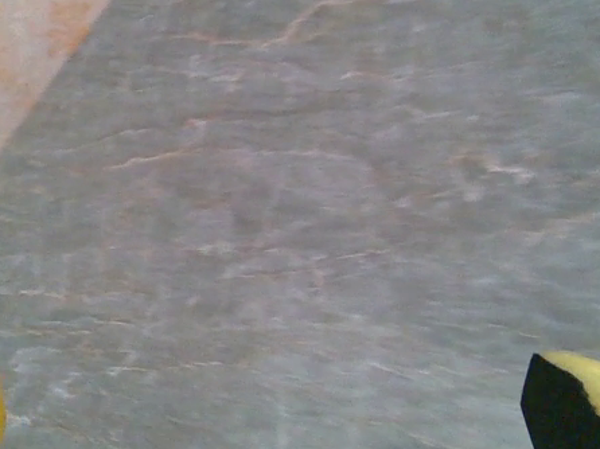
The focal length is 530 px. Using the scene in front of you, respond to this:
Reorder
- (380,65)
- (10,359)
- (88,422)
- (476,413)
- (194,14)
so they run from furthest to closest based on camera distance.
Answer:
1. (194,14)
2. (380,65)
3. (10,359)
4. (88,422)
5. (476,413)

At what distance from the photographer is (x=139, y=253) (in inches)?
11.04

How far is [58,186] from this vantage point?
0.310 metres

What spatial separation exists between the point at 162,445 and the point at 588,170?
9.23 inches

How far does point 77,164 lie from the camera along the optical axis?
31.5 centimetres

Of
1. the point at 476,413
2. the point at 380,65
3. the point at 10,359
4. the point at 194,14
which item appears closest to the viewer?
the point at 476,413

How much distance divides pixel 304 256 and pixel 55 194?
160 millimetres

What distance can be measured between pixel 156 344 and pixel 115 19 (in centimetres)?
24.3

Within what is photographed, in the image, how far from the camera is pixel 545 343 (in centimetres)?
23.1

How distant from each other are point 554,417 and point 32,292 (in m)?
0.269

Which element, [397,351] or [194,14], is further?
[194,14]

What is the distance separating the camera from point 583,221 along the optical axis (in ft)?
0.819

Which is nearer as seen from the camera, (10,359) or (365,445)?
(365,445)

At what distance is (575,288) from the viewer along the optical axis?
0.238m

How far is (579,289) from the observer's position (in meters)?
0.237

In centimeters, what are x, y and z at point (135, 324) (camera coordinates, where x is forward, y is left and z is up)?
(26.4, 8.3, -5.0)

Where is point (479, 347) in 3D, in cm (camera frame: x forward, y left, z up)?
(23.4, -7.5, -5.1)

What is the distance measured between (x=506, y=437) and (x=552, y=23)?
22.0 centimetres

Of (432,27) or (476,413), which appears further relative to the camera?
(432,27)

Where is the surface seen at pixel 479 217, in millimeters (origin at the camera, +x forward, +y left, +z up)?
(258, -84, 4)

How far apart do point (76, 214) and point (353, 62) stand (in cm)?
18.6

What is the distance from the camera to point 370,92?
300 millimetres

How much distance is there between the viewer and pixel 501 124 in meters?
0.277
